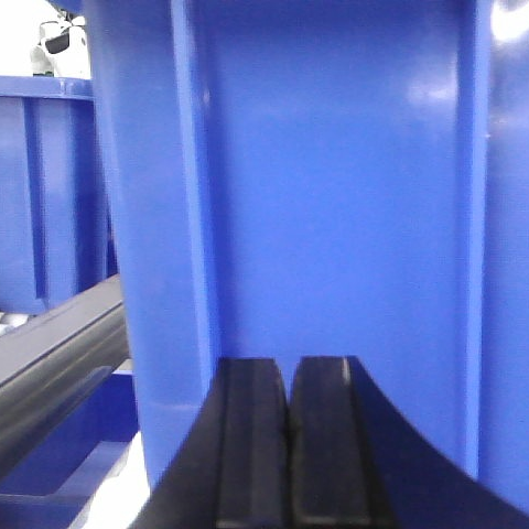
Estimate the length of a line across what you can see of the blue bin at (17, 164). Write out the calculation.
Physical size ≈ 17.4 cm
Opposite edges: (17, 77), (17, 311)
Size in pixels = 311 − 77 = 234 px
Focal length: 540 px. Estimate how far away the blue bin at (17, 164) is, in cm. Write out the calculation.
Distance = focal length × physical size / size in pixels = 540 × 17.4 / 234 = 40.2 cm
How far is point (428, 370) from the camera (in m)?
0.156
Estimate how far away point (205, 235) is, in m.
0.146
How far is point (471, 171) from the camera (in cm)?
13.8
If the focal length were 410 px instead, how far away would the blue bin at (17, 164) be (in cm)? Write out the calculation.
Distance = focal length × physical size / size in pixels = 410 × 17.4 / 234 = 30.5 cm
